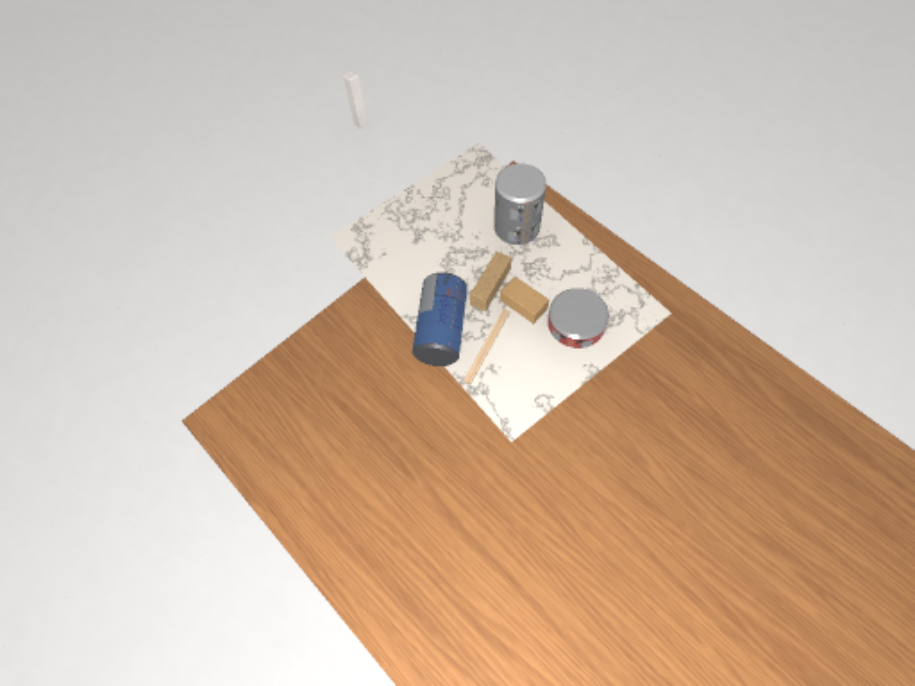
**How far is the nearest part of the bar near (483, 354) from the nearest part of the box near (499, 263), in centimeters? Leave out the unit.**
2

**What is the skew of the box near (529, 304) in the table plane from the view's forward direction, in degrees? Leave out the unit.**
46

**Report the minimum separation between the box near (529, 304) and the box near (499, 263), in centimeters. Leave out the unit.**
1

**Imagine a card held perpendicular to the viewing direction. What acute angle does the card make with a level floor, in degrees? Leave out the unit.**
27

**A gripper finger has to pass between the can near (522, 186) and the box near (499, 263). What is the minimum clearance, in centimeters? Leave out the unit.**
4

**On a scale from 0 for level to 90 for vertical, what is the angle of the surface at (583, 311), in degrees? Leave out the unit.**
0

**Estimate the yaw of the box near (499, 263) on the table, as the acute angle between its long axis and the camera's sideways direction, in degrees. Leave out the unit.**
62

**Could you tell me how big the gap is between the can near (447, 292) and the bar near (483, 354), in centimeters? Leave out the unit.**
2

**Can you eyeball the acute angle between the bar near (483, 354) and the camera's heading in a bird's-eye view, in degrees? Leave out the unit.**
31

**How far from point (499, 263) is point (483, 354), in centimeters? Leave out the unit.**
14

